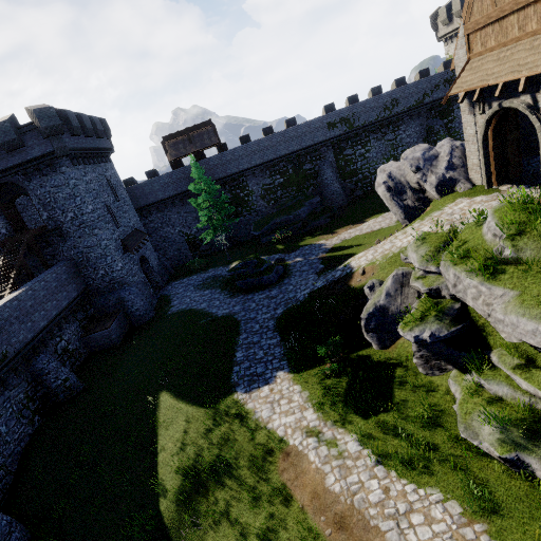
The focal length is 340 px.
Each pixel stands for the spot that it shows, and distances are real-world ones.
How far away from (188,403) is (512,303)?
1363 cm

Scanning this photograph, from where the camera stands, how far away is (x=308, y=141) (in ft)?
125

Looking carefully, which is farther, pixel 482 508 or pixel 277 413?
pixel 277 413

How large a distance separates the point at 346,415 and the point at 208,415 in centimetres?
600

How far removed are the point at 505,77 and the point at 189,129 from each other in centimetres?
3216

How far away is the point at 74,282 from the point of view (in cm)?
2526

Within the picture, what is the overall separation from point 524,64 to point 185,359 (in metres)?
20.4

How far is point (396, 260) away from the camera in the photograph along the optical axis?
54.5ft

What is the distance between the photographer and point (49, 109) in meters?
22.2

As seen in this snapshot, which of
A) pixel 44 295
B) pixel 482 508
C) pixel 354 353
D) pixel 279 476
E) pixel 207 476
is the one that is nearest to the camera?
pixel 482 508

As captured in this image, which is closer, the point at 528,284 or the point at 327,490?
the point at 528,284

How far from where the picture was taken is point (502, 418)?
32.1 feet

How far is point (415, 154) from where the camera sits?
20215 millimetres

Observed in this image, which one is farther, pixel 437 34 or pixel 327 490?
pixel 437 34

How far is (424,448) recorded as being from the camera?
1048 cm

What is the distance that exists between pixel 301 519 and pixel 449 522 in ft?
14.0

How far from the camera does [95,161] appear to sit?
28.5 meters

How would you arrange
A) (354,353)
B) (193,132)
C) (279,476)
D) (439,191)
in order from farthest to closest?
(193,132) > (439,191) > (354,353) > (279,476)

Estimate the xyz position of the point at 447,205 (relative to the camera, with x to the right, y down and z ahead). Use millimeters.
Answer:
(9121, -3398, 17860)

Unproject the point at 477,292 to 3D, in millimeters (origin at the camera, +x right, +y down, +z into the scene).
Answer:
(5961, 611, 10100)

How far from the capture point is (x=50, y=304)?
71.5 ft

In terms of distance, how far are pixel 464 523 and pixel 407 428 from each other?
293cm

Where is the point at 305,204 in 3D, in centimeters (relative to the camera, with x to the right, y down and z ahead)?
(371, -716, 3643)
